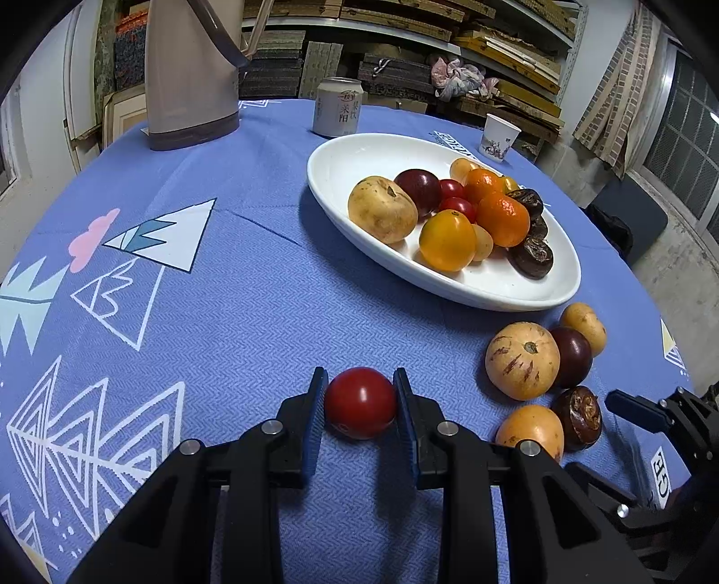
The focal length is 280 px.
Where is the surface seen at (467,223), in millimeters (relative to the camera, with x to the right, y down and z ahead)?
(66, -51, 157)

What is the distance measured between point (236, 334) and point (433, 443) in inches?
4.32

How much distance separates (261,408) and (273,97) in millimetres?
1408

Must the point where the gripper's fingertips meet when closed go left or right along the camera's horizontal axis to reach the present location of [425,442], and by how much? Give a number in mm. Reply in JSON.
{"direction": "right", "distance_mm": 20}

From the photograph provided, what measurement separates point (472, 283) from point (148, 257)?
0.23 metres

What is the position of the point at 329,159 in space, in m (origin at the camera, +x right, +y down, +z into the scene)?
(-0.027, -0.129, 0.218)

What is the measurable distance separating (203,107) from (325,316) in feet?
1.18

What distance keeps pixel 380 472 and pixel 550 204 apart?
46.9 centimetres

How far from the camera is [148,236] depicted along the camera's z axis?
16.7 centimetres

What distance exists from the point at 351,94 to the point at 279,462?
0.39 meters

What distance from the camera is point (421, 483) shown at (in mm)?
65

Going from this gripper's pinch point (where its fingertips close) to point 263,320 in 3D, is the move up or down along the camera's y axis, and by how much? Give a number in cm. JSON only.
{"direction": "up", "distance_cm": 2.7}

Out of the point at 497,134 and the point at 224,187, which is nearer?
the point at 224,187

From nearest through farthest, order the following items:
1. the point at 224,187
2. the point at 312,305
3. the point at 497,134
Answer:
the point at 312,305 < the point at 224,187 < the point at 497,134

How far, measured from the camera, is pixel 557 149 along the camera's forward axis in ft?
3.94

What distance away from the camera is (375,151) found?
266 millimetres

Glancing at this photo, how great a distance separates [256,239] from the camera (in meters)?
0.18

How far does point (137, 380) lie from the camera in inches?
4.14

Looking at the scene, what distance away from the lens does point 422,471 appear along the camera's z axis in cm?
6.5

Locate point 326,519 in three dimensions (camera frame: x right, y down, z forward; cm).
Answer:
(-1.4, 8.8, 8.8)

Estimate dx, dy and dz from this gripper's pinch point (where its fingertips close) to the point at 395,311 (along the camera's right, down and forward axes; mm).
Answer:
(21, -31, 33)

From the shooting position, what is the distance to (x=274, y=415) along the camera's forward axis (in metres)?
0.11

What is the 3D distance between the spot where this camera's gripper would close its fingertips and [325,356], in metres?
0.02

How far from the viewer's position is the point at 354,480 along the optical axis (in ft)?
0.33

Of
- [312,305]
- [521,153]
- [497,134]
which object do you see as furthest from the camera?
[521,153]

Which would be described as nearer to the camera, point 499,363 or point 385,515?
point 385,515

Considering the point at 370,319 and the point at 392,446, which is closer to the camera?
the point at 392,446
